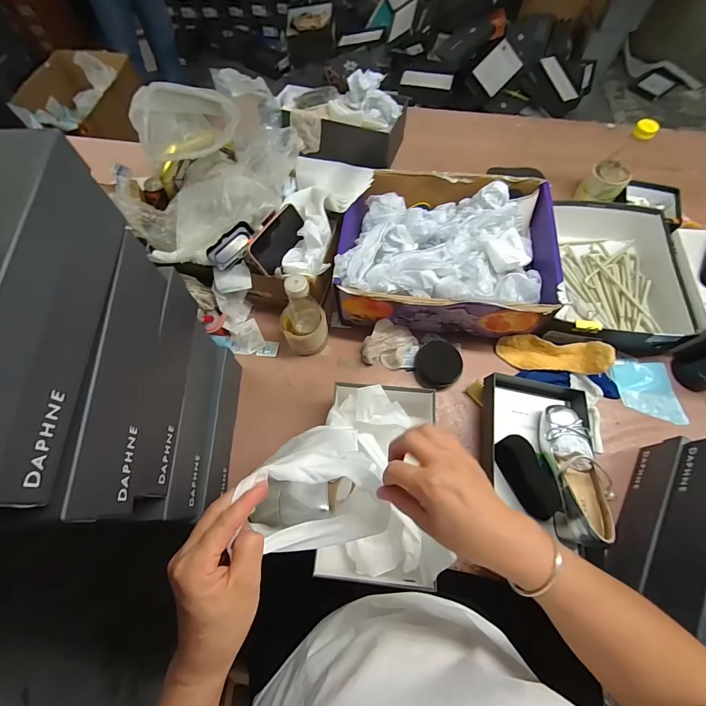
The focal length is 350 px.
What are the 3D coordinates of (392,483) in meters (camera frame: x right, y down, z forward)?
(0.036, 0.118, 0.315)

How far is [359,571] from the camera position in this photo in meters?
0.54

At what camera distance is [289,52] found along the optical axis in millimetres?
2213

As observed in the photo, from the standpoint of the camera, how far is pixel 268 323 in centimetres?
76.7

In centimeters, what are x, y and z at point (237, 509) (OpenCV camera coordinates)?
(-9.2, 12.5, 27.5)

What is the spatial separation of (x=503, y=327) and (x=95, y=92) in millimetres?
2176

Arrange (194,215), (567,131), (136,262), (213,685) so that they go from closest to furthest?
(213,685) < (136,262) < (194,215) < (567,131)

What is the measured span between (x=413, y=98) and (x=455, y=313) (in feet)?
6.48

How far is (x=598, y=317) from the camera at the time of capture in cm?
71.7

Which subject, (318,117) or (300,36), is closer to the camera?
(318,117)

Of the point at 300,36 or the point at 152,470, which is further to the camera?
the point at 300,36

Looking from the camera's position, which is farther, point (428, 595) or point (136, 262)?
point (428, 595)

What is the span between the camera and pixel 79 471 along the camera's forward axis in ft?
0.95

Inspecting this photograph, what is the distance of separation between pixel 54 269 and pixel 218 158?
0.57 m

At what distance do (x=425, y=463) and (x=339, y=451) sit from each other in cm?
19.2

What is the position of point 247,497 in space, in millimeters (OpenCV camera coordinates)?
(-86, 119, 284)

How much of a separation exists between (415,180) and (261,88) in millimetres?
356

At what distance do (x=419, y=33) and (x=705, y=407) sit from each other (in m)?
2.40

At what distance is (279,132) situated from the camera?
71.8cm

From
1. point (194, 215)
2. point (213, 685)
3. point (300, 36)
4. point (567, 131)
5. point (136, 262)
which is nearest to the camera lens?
point (213, 685)

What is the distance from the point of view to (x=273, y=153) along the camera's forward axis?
69.3cm

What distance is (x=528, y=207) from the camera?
2.343 feet

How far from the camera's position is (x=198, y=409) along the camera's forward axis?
549 mm
